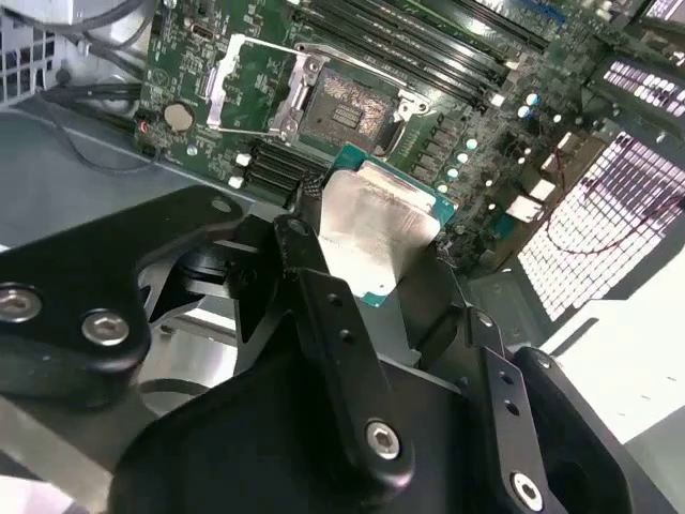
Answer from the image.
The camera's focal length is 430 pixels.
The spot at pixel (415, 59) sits 286 mm from the camera.
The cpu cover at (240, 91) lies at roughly 303 mm from the camera.
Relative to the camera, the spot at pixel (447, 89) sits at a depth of 297 mm.
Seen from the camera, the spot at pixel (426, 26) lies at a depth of 273 mm.
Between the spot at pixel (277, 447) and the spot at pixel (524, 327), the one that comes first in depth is the spot at pixel (277, 447).
